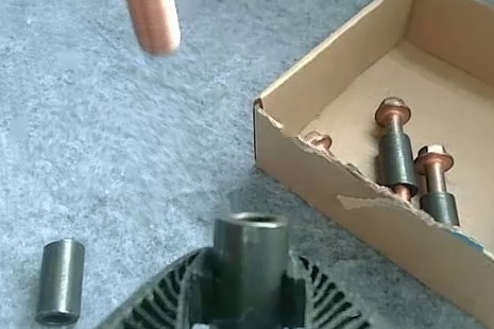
Reading this image like a line of Arabic text, which would you reach first, the upright dark cylindrical sleeve at 248,305 or the short dark metal sleeve at 62,280?

the upright dark cylindrical sleeve

Interpolating halfway from the upright dark cylindrical sleeve at 248,305 toward the short dark metal sleeve at 62,280, is the new point to the left or right of where you started?

left

If someone said the short dark metal sleeve at 62,280 is nearer the camera than the upright dark cylindrical sleeve at 248,305, would they be right or wrong?

wrong

